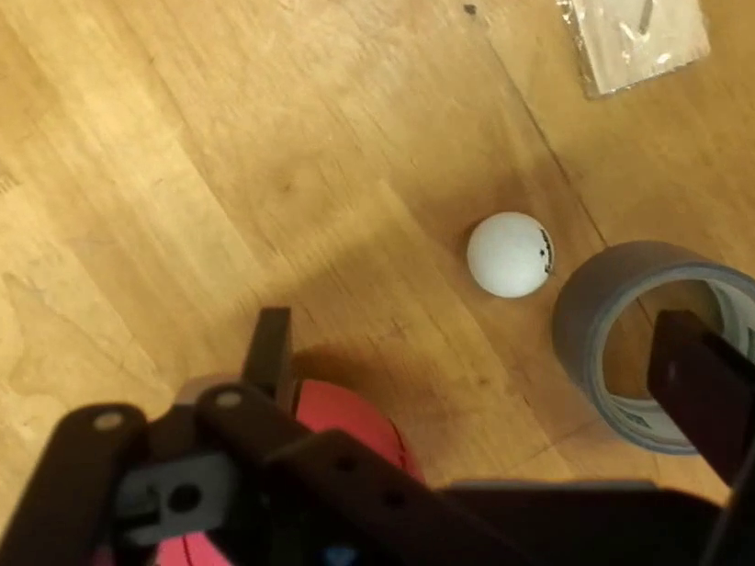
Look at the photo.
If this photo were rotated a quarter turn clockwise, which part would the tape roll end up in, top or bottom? bottom
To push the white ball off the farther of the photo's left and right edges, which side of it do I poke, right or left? right
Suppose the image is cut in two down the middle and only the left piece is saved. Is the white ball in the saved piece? no
